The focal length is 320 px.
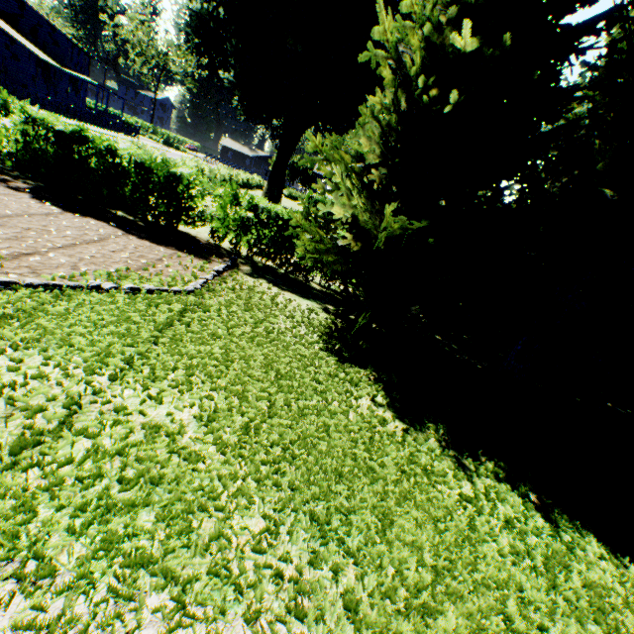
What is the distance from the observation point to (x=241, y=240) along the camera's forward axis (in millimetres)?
9492

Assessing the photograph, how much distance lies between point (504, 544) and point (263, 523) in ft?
8.70

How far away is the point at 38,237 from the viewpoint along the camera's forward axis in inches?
230

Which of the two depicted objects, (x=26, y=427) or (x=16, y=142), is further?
(x=16, y=142)

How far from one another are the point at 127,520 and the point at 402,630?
6.87ft

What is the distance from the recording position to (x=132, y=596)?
191cm

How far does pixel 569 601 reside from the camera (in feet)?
9.76

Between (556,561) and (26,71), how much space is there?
5229cm

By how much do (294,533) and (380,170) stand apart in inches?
238

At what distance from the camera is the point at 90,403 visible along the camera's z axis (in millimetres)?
3049

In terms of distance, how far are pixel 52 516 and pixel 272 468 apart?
1.67 m

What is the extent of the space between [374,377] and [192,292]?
3704mm

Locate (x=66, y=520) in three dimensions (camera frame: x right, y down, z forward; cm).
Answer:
(-171, 139, 216)

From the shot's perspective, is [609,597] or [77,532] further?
[609,597]

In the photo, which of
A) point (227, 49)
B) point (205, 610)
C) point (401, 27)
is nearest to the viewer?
point (205, 610)

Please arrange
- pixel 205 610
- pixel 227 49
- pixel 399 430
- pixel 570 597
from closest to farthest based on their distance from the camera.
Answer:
pixel 205 610, pixel 570 597, pixel 399 430, pixel 227 49

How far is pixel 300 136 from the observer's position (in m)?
26.6

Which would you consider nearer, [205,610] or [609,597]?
[205,610]

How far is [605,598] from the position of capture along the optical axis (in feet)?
10.6

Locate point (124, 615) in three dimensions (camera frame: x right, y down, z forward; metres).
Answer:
(-1.13, 1.74, 1.85)

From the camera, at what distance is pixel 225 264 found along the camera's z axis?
26.7 feet

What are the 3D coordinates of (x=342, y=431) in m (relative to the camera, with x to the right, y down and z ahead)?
(0.32, 1.44, 3.98)

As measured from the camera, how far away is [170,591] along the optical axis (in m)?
1.98
